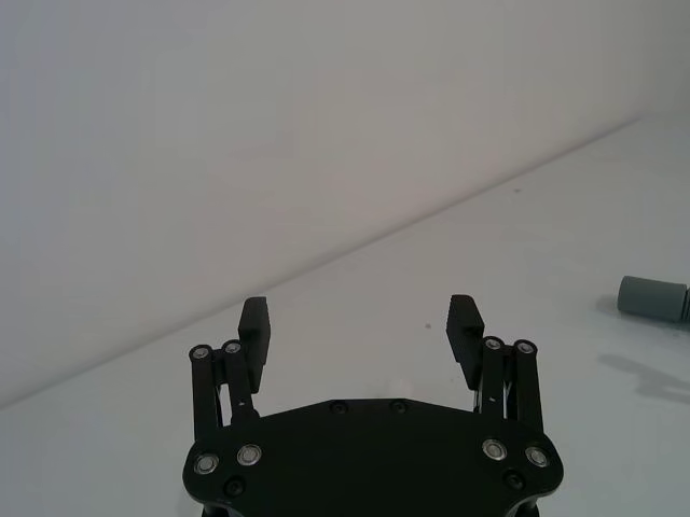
- depth of the plain grey cuff seen at 653,298: 0.315 m
- estimated depth of point 511,239: 0.477 m
- distance the plain grey cuff seen at 653,298 to point 210,392: 0.330 m
- point 223,487 depth: 0.094 m
- point 587,109 camera depth: 0.644 m
- farther target (point 530,235, point 566,298): Point 530,235
